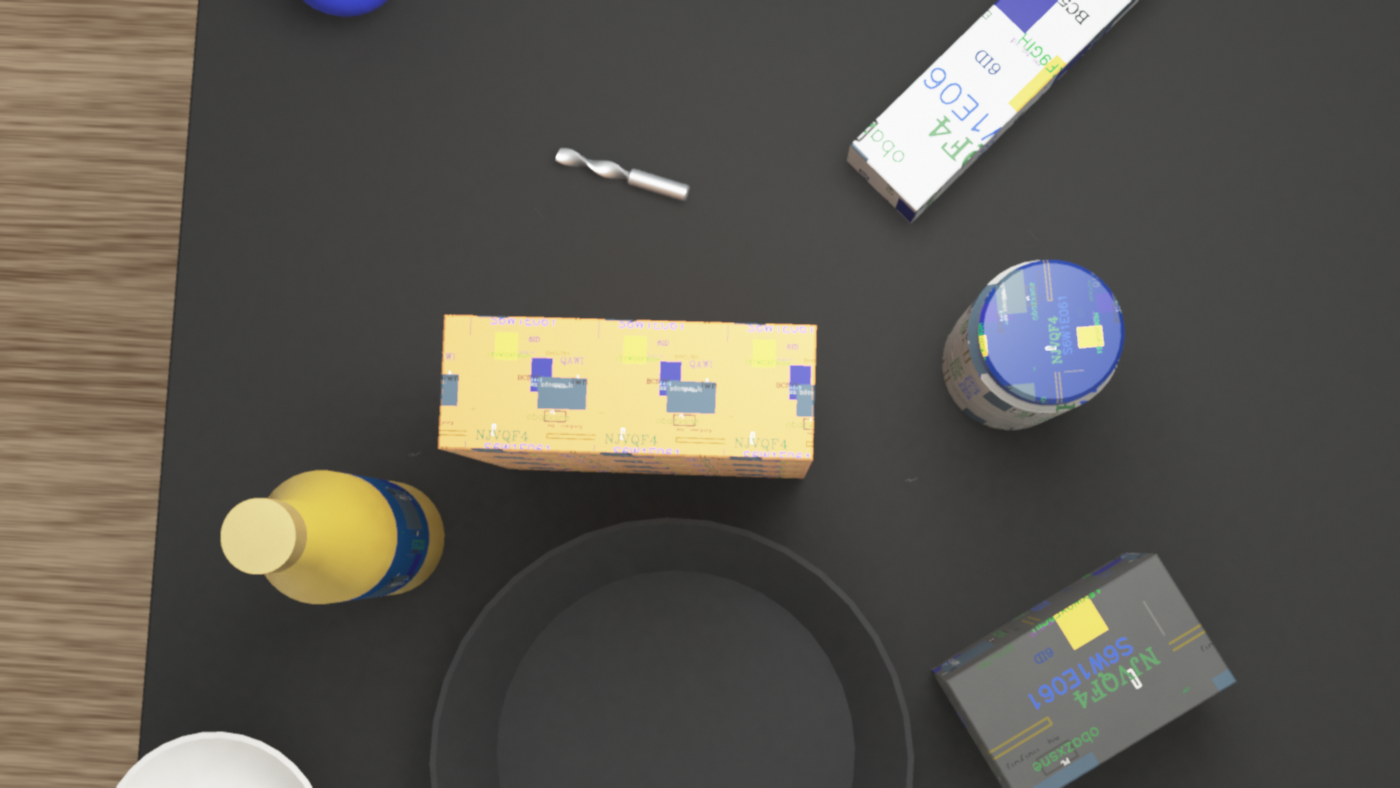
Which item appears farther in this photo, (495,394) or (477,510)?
(477,510)

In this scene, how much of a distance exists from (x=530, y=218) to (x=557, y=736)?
10.80 inches

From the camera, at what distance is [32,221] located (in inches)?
64.18

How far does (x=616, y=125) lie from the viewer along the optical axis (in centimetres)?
92.2

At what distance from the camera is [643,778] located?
887 mm

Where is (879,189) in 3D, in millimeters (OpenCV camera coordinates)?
(95, -108, 905)

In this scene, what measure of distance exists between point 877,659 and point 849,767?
70mm

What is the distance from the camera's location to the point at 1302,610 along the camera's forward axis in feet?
2.902

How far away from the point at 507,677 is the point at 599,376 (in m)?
0.245

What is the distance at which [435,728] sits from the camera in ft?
2.799

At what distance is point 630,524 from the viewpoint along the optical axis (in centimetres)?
85.8

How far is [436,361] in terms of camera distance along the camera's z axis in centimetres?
91.5

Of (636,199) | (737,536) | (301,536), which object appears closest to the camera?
(301,536)

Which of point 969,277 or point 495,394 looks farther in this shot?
point 969,277

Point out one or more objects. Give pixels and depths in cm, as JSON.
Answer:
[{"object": "box", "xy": [1083, 674], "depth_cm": 80.8}]

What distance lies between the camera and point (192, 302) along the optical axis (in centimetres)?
92.3

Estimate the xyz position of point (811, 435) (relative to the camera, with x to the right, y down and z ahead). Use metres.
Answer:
(0.046, 0.017, 0.705)

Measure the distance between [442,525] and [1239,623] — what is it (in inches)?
16.47
